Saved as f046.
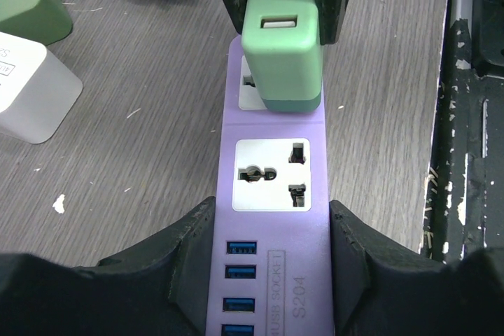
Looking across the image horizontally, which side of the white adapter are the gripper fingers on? right
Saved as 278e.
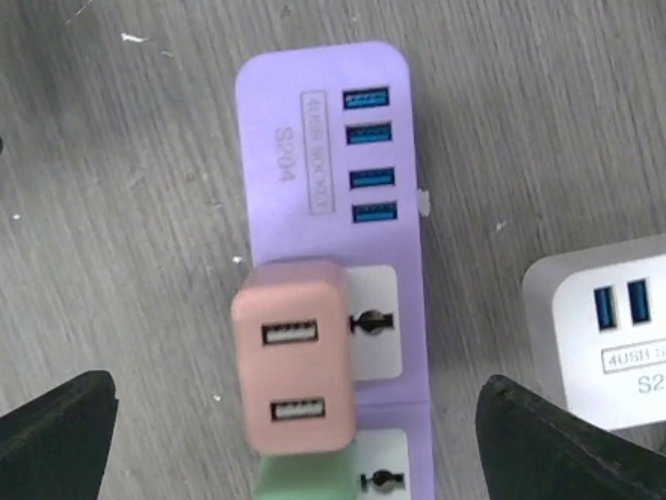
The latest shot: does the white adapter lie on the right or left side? right
